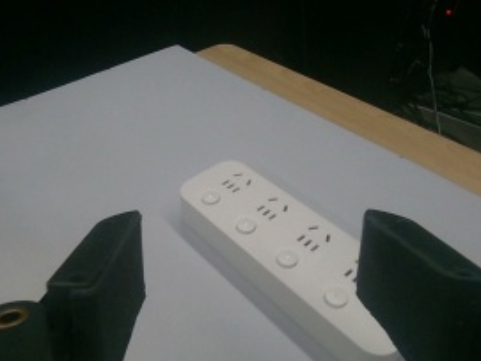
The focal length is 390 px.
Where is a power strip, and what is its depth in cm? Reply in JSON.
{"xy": [293, 253], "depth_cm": 27.1}
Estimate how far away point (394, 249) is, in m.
0.086
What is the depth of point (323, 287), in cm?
25.2
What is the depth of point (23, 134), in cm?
44.9
